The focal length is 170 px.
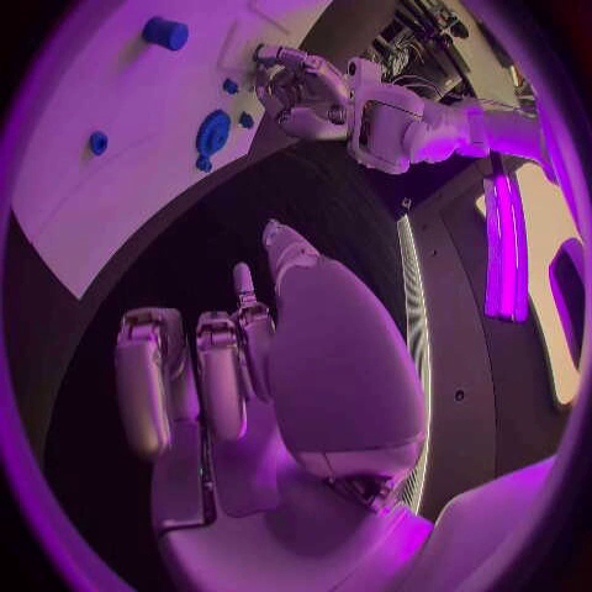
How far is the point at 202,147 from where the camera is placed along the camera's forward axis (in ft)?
0.585

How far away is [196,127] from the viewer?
0.153m

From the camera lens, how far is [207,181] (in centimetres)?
28.5

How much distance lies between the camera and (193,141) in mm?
165

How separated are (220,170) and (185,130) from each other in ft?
0.560

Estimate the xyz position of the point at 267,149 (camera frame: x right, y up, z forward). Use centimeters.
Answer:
(-7.5, 36.2, 43.3)

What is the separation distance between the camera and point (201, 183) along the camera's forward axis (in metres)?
0.267

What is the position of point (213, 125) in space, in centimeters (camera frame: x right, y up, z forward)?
(-10.4, 18.5, 16.4)

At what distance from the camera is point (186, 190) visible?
24.0cm

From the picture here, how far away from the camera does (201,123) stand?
0.156 meters

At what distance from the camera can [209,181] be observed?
0.956ft

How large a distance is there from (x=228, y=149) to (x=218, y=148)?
72 mm

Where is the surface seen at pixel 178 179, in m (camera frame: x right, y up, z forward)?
(-0.170, 0.141, 0.191)

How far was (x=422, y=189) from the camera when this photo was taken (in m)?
2.043

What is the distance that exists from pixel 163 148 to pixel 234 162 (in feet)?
0.767
